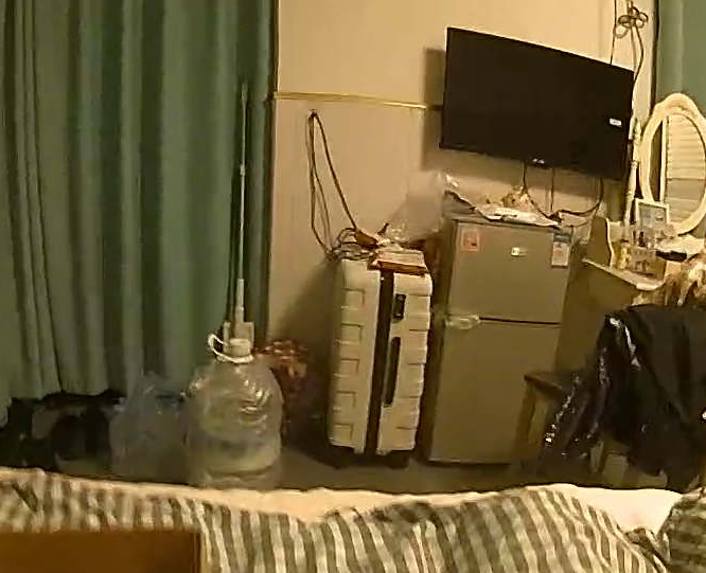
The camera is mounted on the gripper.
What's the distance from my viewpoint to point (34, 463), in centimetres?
177.4 centimetres

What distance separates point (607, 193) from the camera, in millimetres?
2369 millimetres

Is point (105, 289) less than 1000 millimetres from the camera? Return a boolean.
false

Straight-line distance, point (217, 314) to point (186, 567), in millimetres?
2005 millimetres

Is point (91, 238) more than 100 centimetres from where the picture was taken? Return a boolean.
true

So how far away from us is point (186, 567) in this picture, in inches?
15.5 inches

